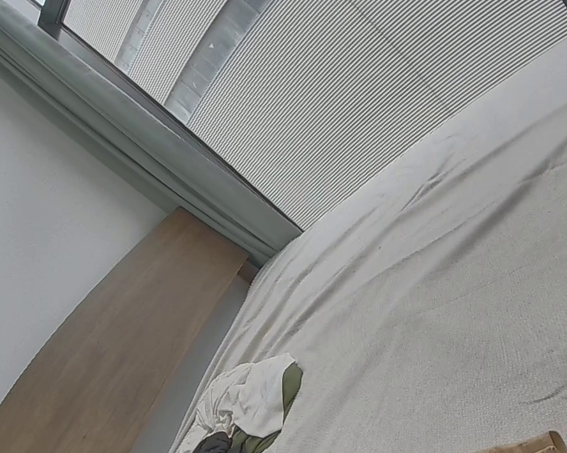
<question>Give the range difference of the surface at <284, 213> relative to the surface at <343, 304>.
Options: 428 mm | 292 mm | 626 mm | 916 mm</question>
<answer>916 mm</answer>
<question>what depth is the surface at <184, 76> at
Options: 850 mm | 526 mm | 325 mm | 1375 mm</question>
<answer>1375 mm</answer>
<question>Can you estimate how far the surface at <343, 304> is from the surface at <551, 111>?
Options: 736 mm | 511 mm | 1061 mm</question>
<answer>511 mm</answer>
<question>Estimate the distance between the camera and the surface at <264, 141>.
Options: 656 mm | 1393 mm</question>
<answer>1393 mm</answer>
